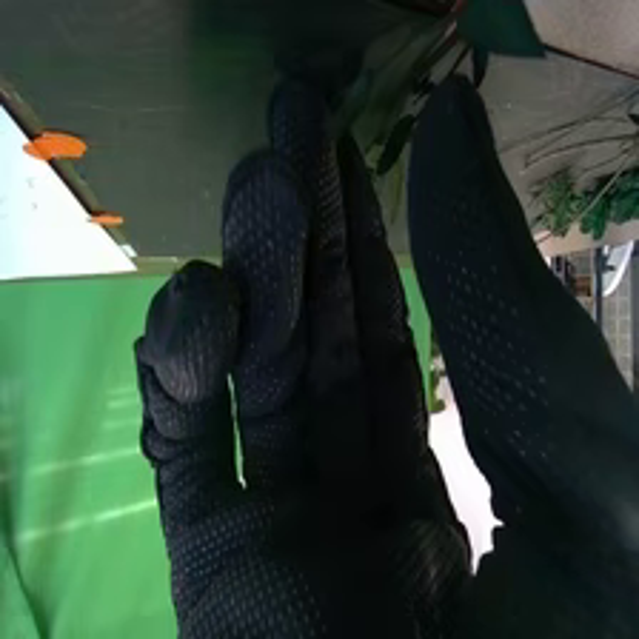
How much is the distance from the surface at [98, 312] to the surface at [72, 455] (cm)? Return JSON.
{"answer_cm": 27.5}
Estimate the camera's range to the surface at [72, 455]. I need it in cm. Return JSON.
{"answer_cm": 105.6}
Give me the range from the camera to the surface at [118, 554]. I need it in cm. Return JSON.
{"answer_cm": 112.0}
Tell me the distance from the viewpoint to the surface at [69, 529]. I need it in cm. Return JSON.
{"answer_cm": 105.7}
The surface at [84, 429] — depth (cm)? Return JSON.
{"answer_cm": 107.0}
